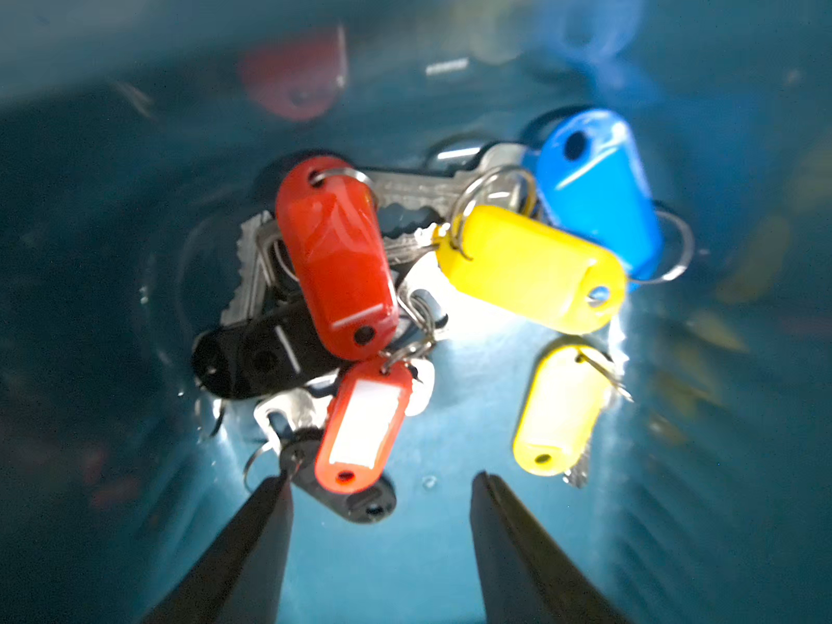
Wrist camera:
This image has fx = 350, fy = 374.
1. From the jaws, how far left or right is the red-tagged key at (326, 215)? A rough figure will do.
Left 1 cm
2. In this wrist-cam shot, should you move up or down to point straight at the red-tagged key at (326, 215)?
1) up
2) down
1
3. The red-tagged key at (326, 215) — depth?
1) 5 cm
2) 8 cm
2
